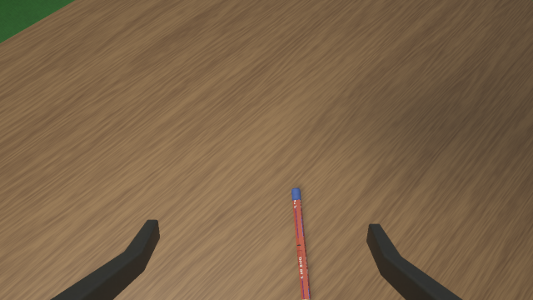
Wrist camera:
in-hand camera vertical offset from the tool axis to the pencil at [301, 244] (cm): down 12
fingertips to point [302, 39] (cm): 33
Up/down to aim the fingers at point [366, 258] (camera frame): down
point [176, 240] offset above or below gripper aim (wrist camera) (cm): down 12
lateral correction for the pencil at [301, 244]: right
